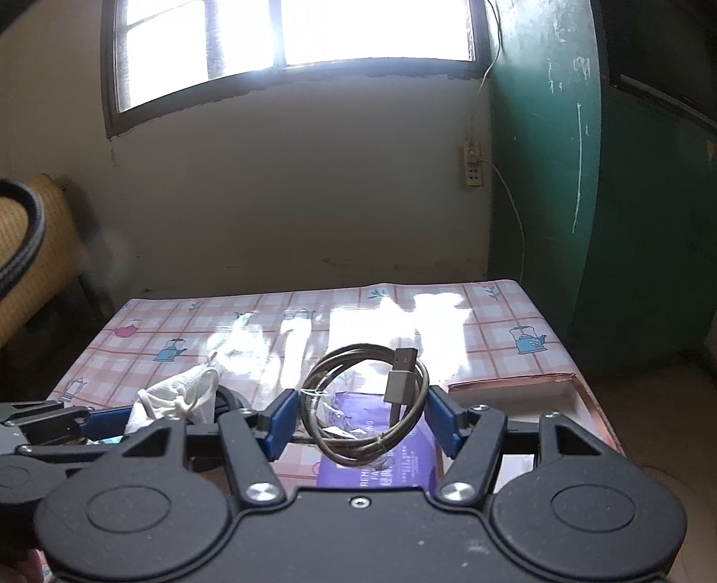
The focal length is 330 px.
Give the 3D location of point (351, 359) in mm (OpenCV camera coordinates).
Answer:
(-4, 20, 149)

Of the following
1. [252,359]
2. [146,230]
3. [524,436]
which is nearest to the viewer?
[524,436]

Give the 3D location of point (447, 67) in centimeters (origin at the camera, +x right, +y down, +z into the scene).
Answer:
(28.5, -81.7, 85.2)

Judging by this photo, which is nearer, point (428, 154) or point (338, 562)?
point (338, 562)

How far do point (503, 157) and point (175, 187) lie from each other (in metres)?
1.127

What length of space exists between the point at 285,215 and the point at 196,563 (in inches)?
45.48

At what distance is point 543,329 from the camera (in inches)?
18.19

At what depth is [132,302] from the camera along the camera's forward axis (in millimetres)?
648

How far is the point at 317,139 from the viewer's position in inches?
38.20

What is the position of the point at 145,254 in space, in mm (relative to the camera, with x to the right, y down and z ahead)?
(-865, -243, 1123)

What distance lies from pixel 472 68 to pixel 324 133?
22.25 inches

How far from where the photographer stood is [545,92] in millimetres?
581

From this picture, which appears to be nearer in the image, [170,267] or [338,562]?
[338,562]

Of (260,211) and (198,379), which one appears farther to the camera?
(260,211)

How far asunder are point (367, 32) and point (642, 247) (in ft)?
3.427

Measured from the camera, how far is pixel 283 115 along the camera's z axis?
917mm

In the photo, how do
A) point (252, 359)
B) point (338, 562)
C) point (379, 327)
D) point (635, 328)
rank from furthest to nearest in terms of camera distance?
point (635, 328) → point (379, 327) → point (252, 359) → point (338, 562)

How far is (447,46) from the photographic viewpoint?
85.1 cm

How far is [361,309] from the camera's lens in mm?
556

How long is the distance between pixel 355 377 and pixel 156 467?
14.94 inches

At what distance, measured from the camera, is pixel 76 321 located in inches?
46.82

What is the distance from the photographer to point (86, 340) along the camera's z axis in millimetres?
1161

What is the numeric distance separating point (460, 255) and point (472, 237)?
3.35 inches
